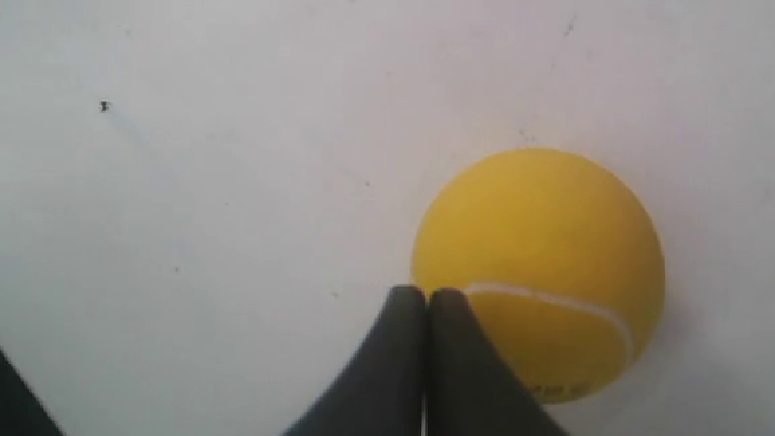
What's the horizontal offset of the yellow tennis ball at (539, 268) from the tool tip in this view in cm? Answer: Estimate: 2.2 cm right.
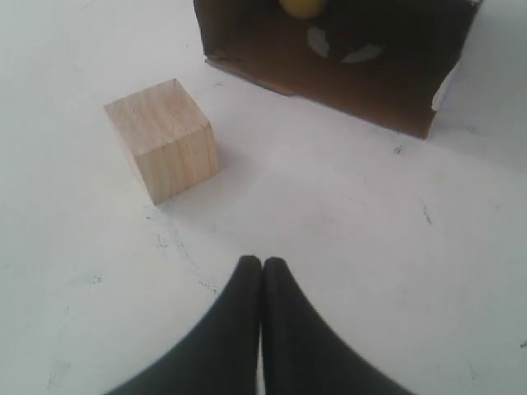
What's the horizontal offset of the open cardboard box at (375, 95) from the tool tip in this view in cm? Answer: Estimate: 11.5 cm right.
